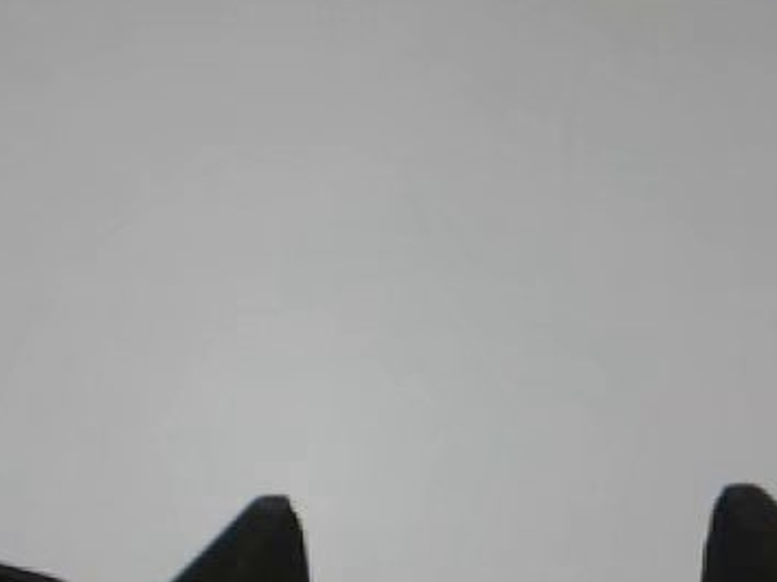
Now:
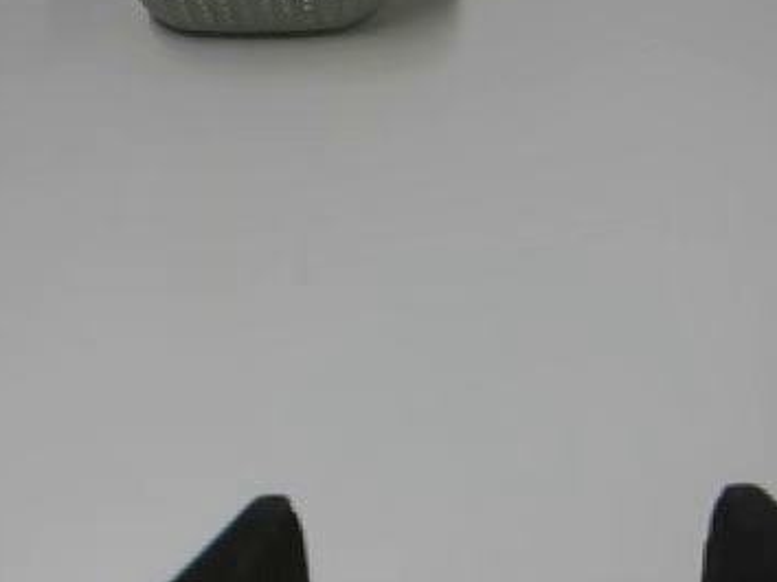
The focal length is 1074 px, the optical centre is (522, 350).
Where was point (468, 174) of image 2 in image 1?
[763, 78]
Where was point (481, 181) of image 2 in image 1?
[776, 89]
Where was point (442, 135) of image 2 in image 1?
[746, 26]
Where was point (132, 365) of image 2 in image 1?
[378, 197]
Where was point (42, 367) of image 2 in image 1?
[293, 176]
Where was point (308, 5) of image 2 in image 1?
out of view
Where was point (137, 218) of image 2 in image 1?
[414, 43]
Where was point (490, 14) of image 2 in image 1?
out of view
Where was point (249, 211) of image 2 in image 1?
[525, 63]
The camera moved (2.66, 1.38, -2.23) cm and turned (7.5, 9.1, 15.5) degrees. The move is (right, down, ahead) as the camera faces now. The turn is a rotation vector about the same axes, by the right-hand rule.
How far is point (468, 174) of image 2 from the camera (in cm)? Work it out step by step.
In image 1: (763, 78)
Lens distortion: small
Without the rotation = (763, 78) rotated by (-7.5, -9.1, -15.5) degrees = (528, 196)
Shift in x = 528 - 468 = 60 px
Pixels from centre = 528 - 522 = 6 px
Depth = (focal length * move right - pixels from centre * move ahead) / shift = (1074 * 2.66 - 6 * (-2.23)) / 60 = (2856.84 - (-13.38)) / 60 = 2870.22 / 60 = 47.8 cm
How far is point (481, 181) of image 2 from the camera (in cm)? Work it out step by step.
In image 1: (776, 89)
Lens distortion: small
Without the rotation = (776, 89) rotated by (-7.5, -9.1, -15.5) degrees = (542, 203)
Shift in x = 542 - 481 = 61 px
Pixels from centre = 542 - 522 = 20 px
Depth = (focal length * move right - pixels from centre * move ahead) / shift = (1074 * 2.66 - 20 * (-2.23)) / 61 = (2856.84 - (-44.6)) / 61 = 2901.44 / 61 = 47.6 cm
